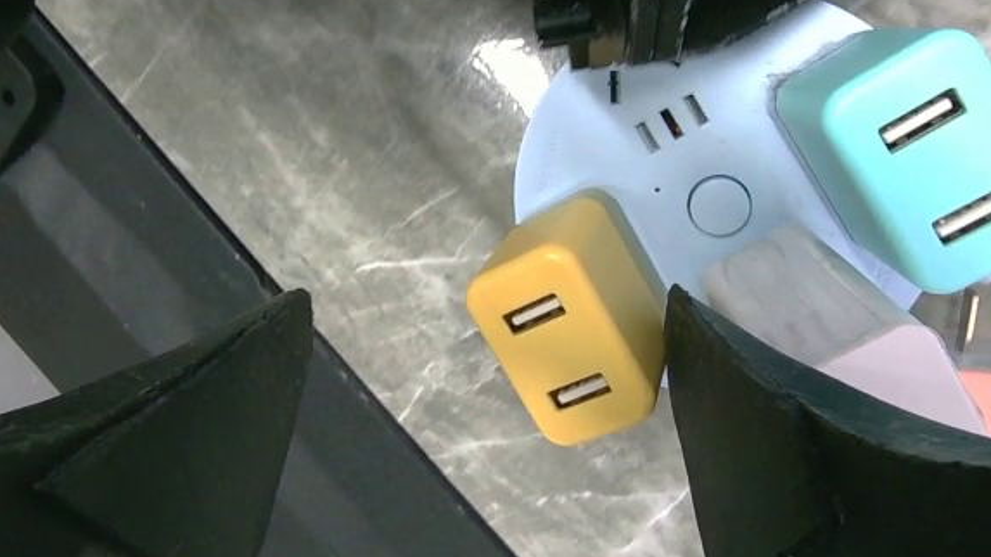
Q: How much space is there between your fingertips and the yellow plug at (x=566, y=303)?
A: I estimate 24mm.
